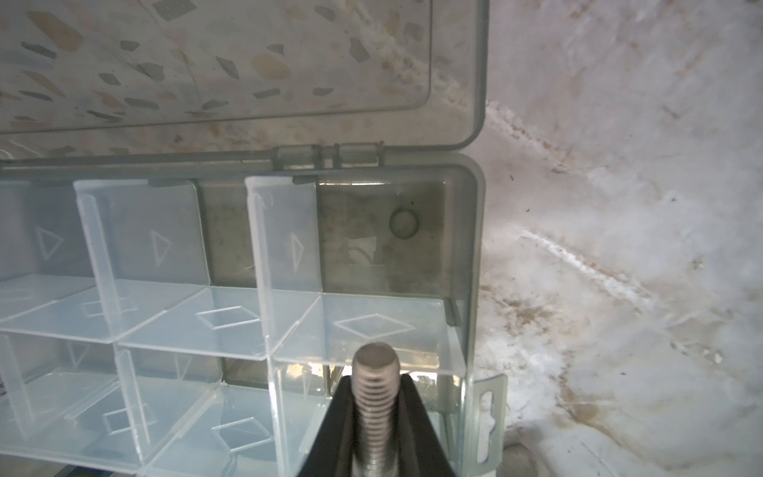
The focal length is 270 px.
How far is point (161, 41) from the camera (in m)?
0.144
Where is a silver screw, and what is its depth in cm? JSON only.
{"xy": [374, 380], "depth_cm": 7.4}
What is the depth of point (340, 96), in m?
0.133
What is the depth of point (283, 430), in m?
0.115
